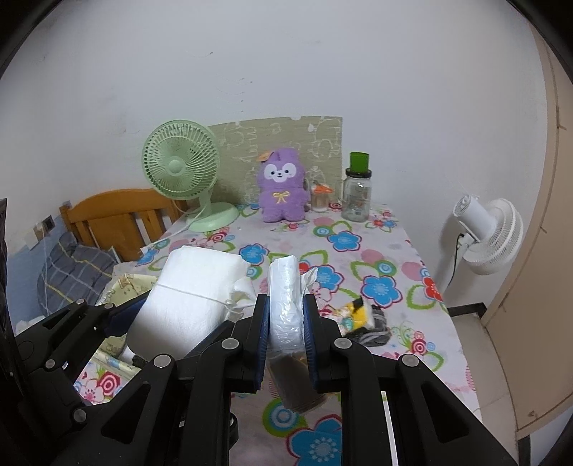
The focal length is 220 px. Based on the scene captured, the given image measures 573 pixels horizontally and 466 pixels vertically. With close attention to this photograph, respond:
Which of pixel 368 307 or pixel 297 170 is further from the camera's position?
pixel 297 170

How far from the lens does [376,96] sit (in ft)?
1.676

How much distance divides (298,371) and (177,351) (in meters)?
0.070

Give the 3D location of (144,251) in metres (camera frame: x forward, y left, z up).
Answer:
(0.545, 0.402, -0.017)

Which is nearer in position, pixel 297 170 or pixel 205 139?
pixel 205 139

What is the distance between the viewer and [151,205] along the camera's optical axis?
74.3 centimetres

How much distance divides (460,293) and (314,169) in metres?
1.056

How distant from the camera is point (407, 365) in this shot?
61mm

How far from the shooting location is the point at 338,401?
223mm

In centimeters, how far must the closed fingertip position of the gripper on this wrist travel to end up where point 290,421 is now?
19.3

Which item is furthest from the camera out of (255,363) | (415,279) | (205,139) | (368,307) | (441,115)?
(441,115)

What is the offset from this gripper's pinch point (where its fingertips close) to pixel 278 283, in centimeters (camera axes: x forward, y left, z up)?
(-1.0, 0.4, 1.6)

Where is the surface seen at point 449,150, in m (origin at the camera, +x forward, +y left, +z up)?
(0.555, -0.574, 0.331)

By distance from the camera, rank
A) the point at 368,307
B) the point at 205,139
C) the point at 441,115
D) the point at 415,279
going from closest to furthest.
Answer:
the point at 368,307 → the point at 415,279 → the point at 205,139 → the point at 441,115

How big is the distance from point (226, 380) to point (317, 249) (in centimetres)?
45.0

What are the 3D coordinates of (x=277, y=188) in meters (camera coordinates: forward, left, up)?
(0.590, 0.019, 0.158)

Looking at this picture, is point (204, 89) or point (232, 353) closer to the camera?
point (232, 353)

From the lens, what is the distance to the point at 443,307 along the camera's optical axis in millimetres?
318

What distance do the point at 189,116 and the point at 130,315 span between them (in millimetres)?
705

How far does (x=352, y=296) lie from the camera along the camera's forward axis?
14.69 inches

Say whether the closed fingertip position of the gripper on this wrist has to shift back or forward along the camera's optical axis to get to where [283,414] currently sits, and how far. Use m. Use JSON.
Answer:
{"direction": "forward", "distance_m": 0.085}

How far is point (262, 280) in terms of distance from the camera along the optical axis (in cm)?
42.6

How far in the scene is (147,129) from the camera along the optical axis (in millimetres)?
611

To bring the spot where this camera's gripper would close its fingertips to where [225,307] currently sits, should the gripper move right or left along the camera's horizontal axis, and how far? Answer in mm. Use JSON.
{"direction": "left", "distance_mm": 36}

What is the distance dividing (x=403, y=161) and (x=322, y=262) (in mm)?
466

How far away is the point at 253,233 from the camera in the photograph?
57.8 centimetres

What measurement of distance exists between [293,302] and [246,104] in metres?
0.659
